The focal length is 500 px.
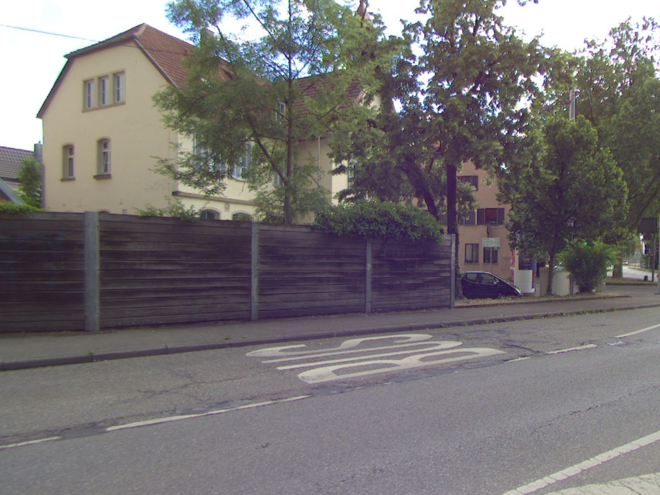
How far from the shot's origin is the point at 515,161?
55.7ft

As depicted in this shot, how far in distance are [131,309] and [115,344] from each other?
1.96m

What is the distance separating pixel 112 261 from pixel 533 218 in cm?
1497

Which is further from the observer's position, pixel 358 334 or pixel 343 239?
pixel 343 239

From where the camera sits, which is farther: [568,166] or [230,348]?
[568,166]

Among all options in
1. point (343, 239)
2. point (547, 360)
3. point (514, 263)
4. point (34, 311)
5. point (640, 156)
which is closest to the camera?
point (547, 360)

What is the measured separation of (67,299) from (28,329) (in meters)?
0.77

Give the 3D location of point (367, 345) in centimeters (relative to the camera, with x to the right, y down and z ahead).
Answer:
(67, 165, 875)

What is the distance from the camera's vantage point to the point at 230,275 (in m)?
11.0

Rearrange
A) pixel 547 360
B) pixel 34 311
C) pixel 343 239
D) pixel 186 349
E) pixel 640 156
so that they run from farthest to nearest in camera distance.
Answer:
1. pixel 640 156
2. pixel 343 239
3. pixel 34 311
4. pixel 186 349
5. pixel 547 360

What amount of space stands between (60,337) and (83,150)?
19.9m

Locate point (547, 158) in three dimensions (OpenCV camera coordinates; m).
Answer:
(8.61, -3.38, 19.12)

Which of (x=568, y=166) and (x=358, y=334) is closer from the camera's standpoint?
(x=358, y=334)

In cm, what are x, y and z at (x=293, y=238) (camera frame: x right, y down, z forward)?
(-80, -20, 1176)

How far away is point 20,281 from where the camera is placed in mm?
9434

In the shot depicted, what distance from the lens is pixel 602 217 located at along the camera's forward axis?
18.2 m

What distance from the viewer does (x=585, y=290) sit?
19421 millimetres

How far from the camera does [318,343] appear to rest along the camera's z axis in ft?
29.3

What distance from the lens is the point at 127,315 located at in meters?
10.0

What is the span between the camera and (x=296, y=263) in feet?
38.8

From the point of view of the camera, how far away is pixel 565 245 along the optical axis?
19.5 metres

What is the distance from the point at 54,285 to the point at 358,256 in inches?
250

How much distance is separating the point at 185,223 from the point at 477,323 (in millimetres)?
6624
